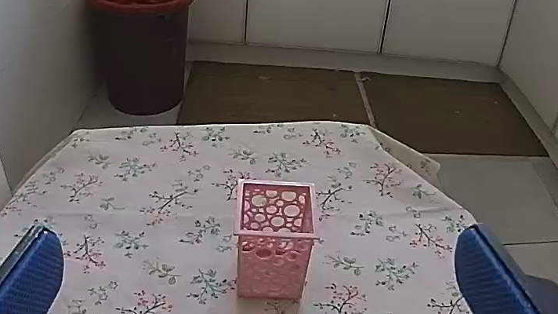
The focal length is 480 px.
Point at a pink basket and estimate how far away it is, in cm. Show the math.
Location: (277, 236)
Edges: (236, 238), (314, 240)
Size in pixels = sqrt((314 - 236)**2 + (240 - 238)**2) = 78 px
Actual size ~ 7.0 cm
Depth = focal length * actual size / size in pixels = 480 * 7.0 / 78 = 43.1 cm
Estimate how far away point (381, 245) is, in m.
0.540
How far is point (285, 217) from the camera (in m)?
0.480
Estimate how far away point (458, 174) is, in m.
1.074
